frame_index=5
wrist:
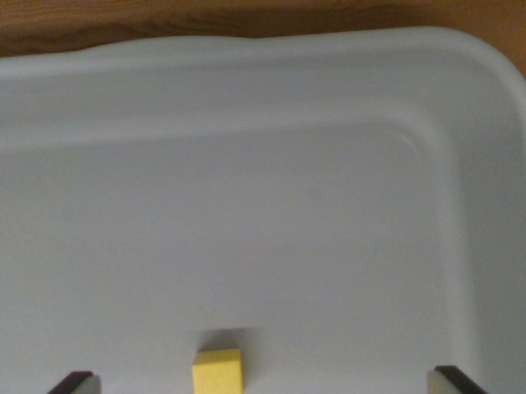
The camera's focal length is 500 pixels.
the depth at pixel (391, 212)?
519mm

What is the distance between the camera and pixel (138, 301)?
504mm

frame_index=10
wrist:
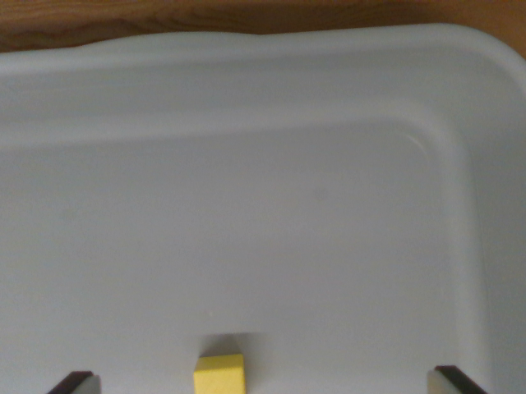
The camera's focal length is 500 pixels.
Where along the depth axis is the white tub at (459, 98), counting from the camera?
454mm

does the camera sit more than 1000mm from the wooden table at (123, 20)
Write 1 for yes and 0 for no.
0

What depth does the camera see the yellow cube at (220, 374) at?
452mm

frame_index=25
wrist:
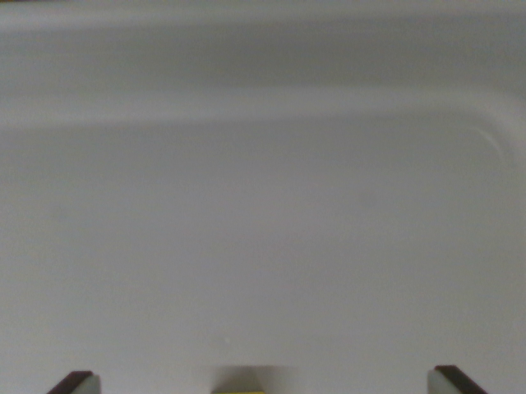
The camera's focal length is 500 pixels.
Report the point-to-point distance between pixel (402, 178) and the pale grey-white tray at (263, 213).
118mm

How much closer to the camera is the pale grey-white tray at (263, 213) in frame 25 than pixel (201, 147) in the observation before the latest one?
90mm

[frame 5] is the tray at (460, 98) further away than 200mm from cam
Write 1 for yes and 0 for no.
1

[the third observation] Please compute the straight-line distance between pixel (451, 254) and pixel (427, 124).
108mm

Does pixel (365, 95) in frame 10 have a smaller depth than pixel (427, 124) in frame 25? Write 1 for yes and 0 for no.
0

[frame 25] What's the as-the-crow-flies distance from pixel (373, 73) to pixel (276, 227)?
144mm

